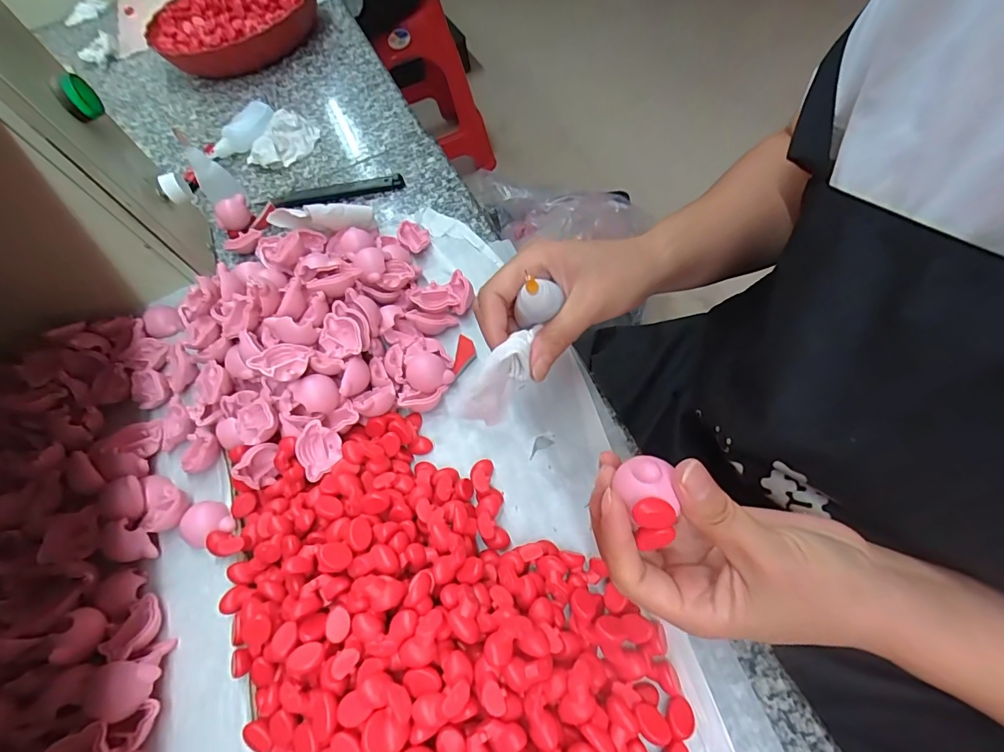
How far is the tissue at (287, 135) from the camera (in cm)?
48.6
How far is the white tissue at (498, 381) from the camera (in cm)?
25.0
